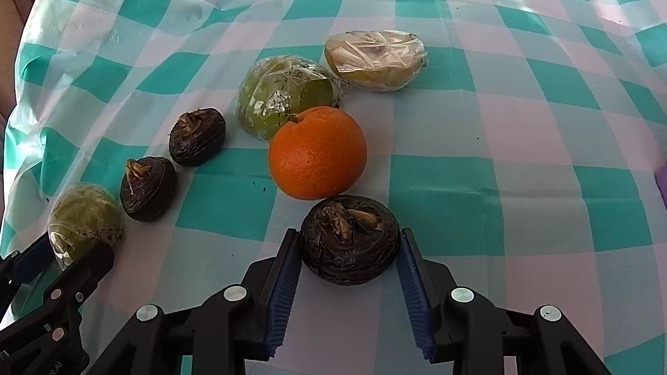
- I'm about to grab the dark brown wrinkled fruit near column 350, row 237. How wide is it, in m?
= 0.038
- Checking: how far is the dark brown wrinkled fruit near column 350, row 237 from my camera right now, in m?
= 0.107
- In terms of distance to the camera, which is greater: the green checked cloth or the small orange?
= green checked cloth
